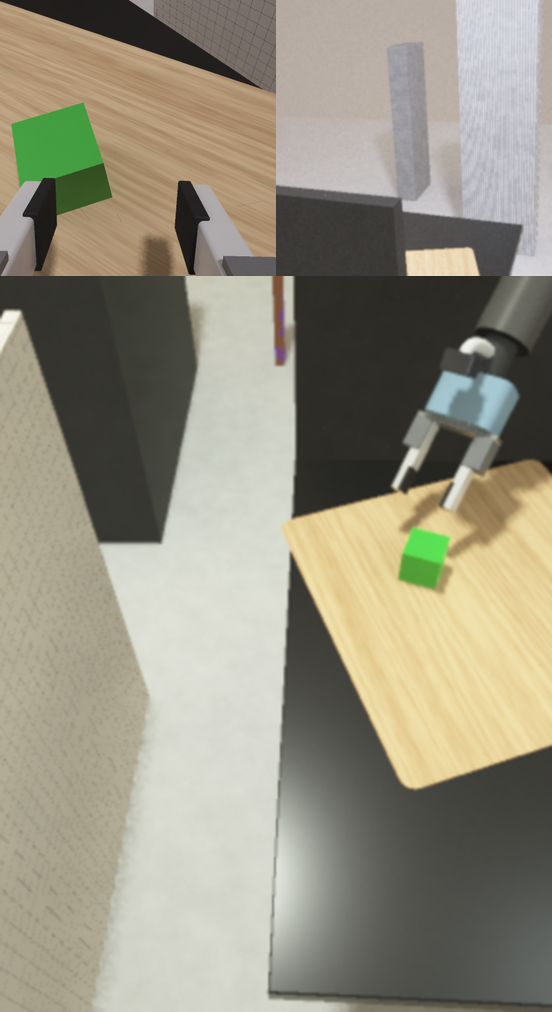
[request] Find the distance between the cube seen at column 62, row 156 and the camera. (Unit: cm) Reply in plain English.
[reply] It's roughly 17.9 centimetres from the lens.
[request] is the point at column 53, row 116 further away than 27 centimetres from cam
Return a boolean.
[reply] false
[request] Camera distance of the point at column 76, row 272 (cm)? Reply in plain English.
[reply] Roughly 18.9 centimetres from the viewpoint.
